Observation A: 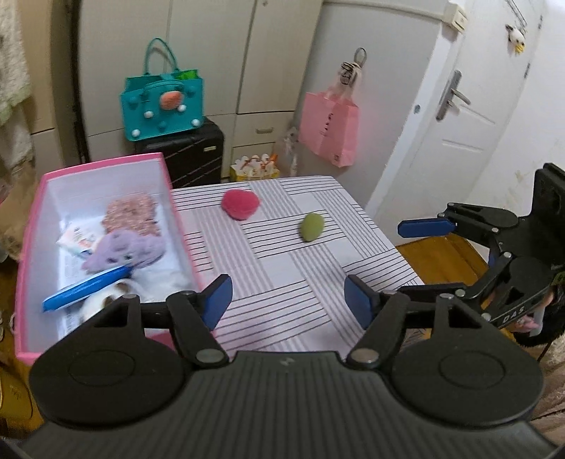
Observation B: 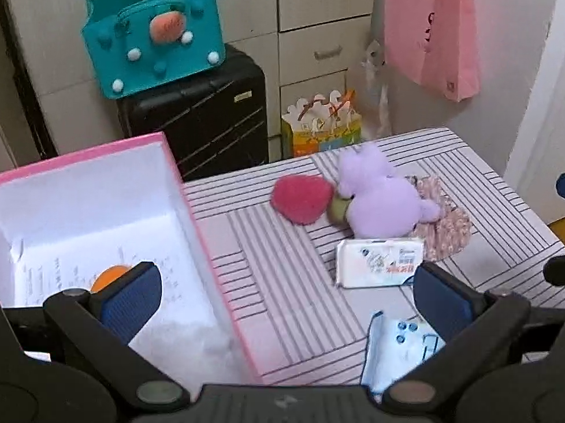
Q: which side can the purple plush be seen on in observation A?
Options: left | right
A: left
